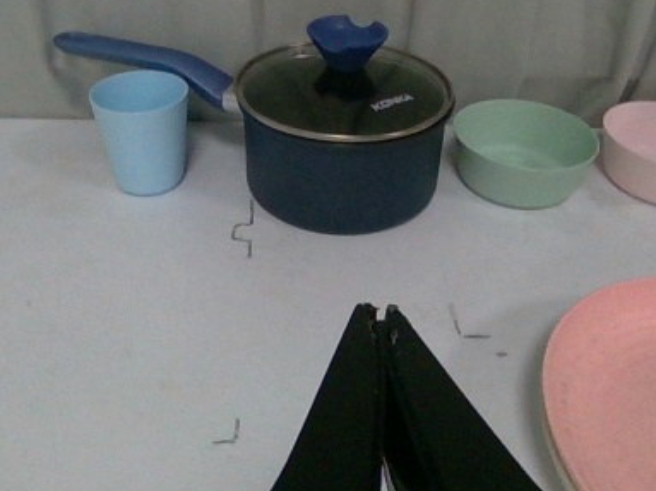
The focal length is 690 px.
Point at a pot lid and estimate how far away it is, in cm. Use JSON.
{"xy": [394, 96], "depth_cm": 51.3}
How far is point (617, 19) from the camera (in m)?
0.59
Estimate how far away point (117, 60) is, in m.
0.58
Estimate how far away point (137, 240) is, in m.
0.52
